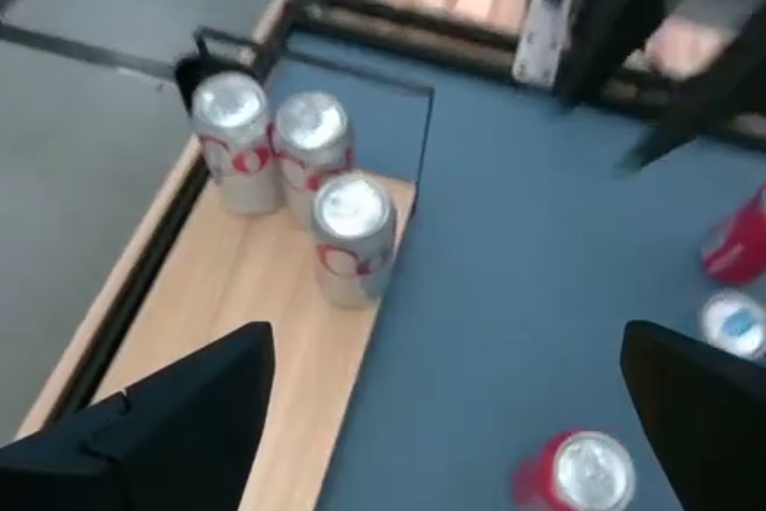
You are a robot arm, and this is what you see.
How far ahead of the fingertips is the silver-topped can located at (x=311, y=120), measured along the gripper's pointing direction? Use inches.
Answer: about 14.6 in
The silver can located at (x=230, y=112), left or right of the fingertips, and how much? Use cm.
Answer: left 14.6 cm
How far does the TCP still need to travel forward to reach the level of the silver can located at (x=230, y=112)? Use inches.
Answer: about 14.5 in
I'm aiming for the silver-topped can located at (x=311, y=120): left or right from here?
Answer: left
